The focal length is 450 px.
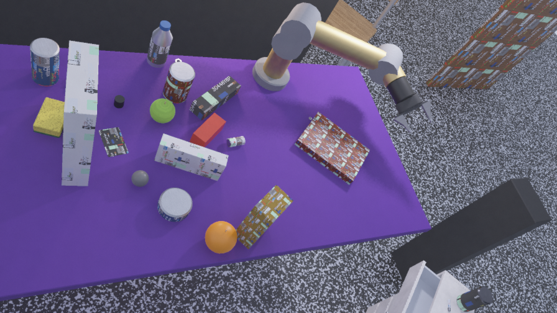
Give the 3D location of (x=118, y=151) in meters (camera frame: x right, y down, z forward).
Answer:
(-0.425, -0.012, 1.205)

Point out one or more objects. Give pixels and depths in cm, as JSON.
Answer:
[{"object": "cap", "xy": [119, 101], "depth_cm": 125.7}, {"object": "box", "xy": [79, 112], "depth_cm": 88.1}, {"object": "ball", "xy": [140, 178], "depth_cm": 114.5}, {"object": "can", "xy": [174, 204], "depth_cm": 115.1}]

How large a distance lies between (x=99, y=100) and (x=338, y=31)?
0.74m

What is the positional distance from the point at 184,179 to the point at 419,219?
2.573ft

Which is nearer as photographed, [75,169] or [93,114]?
[93,114]

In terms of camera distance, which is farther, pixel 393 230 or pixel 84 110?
pixel 393 230

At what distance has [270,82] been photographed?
1517 mm

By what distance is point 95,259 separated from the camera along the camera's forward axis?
104.1 cm

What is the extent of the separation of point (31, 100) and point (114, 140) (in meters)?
0.23

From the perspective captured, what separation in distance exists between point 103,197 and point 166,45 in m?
0.49

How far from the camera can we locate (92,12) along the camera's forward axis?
1631mm

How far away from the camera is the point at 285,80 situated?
5.087 feet

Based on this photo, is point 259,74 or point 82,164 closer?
point 82,164

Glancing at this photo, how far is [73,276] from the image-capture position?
3.294 ft

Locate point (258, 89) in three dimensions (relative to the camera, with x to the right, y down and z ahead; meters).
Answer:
(-0.066, -0.227, 1.529)

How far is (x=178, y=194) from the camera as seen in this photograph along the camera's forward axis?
1169mm

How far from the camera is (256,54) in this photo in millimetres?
2078

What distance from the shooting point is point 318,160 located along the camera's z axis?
145.5 centimetres
